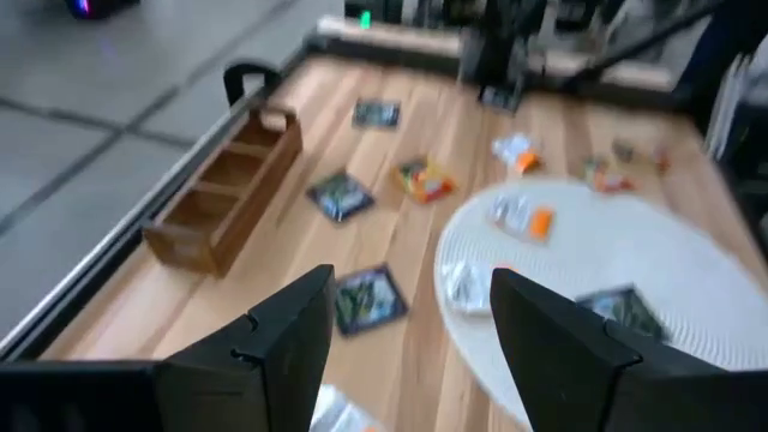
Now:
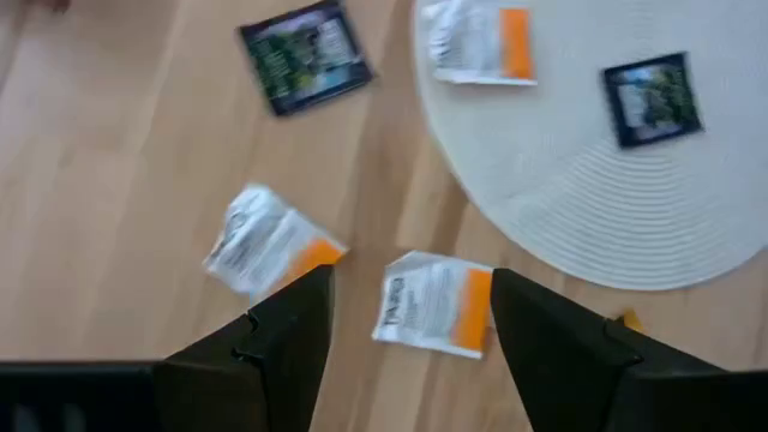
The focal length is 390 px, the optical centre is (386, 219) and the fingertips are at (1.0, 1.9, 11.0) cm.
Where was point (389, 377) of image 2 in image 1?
out of view
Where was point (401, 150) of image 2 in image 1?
[431, 358]
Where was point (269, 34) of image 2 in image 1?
[341, 285]
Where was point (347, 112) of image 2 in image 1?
[391, 333]
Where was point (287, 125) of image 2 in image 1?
[351, 342]
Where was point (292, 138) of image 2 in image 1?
[353, 353]
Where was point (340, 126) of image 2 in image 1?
[386, 342]
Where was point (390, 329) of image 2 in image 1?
out of view
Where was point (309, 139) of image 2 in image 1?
[364, 352]
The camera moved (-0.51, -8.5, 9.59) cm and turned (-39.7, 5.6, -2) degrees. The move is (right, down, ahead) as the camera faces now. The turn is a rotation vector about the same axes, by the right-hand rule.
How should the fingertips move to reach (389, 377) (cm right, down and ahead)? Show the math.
Match in image 1: out of view, so can't triangulate
Depth by eye ≈ 26.3 cm
Right of the camera = (x - centre x) * depth / focal length = (389 - 386) * 26.3 / 390 = 0.2 cm
Down from the camera = (y - centre y) * depth / focal length = (377 - 219) * 26.3 / 390 = 10.7 cm
Offset = (right, down, depth) - fingertips = (0.2, 10.7, 26.3) - (1.0, 1.9, 11.0) = (-0.8, 8.8, 15.3) cm
If I closed now, would that point be between the fingertips? no
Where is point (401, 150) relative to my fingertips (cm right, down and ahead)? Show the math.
Match in image 1: (431, 358)
Lens distortion: small
Without the rotation = (431, 358) rotated by (39.7, -5.6, 2) degrees = (391, 77)
Shift in y = 77 - 150 = -73 px
Pixels from centre = 77 - 219 = -142 px
Depth = (focal length * move down - pixels from centre * move ahead) / shift = (390 * (-8.5) - (-142) * 9.59) / (-73) = (-3315 - (-1361.78)) / (-73) = -1953.22 / (-73) = 26.8 cm
Right of the camera = (x - centre x) * depth / focal length = (401 - 386) * 26.8 / 390 = 1.0 cm
Down from the camera = (y - centre y) * depth / focal length = (150 - 219) * 26.8 / 390 = -4.7 cm
Offset = (right, down, depth) - fingertips = (1.0, -4.7, 26.8) - (1.0, 1.9, 11.0) = (0.0, -6.6, 15.8) cm
If I closed now, would that point be between the fingertips? no
